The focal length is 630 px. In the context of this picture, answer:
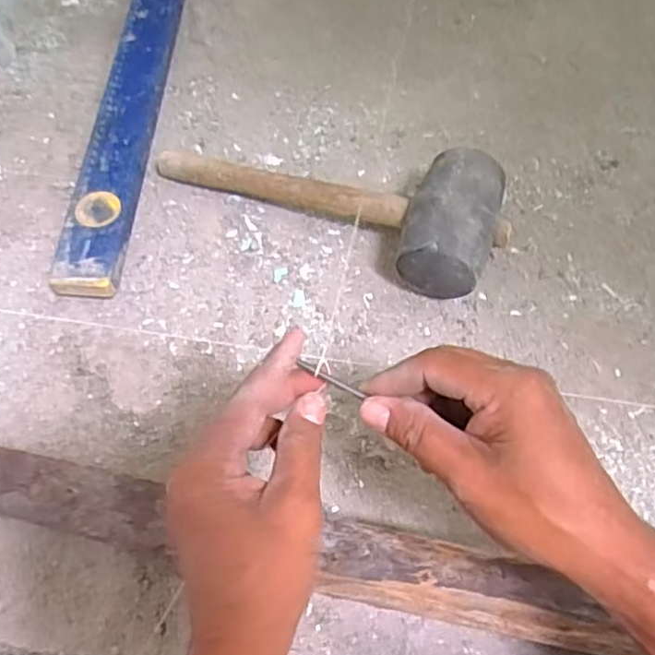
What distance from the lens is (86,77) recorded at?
646 mm

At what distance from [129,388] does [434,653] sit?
0.935 feet

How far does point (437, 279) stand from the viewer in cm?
47.8

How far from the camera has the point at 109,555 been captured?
425 millimetres

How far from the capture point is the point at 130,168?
0.553m

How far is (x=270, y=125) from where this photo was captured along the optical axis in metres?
0.609

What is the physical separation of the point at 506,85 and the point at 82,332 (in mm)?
469

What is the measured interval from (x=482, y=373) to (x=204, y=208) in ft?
1.124

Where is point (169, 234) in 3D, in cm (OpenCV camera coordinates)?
(-13.8, -8.1, 54.8)

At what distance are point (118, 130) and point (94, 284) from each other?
166mm

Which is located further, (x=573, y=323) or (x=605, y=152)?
(x=605, y=152)

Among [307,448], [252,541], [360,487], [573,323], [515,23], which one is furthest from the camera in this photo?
[515,23]

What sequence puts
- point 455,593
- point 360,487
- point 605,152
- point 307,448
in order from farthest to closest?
point 605,152, point 360,487, point 455,593, point 307,448

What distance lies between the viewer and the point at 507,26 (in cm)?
67.6

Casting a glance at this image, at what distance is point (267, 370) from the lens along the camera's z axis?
320mm

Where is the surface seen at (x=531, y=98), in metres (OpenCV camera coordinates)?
(0.203, -0.227, 0.623)

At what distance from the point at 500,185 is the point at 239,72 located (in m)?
0.310

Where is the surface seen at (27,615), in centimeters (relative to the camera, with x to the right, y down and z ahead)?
(-19.7, 18.9, 40.9)

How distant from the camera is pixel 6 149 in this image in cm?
59.1

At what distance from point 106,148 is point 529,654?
52.0 cm

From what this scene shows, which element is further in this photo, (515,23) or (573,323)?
(515,23)

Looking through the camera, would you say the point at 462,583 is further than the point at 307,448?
Yes

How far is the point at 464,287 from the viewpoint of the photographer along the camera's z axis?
1.567 feet
